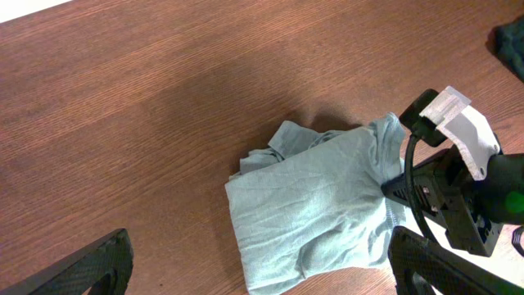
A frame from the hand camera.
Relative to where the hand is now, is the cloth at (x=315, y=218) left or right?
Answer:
right
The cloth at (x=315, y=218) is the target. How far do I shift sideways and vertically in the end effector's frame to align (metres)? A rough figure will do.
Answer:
right 0.06m, down 0.13m
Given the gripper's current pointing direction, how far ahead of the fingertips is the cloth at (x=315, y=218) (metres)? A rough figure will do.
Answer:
0.16m
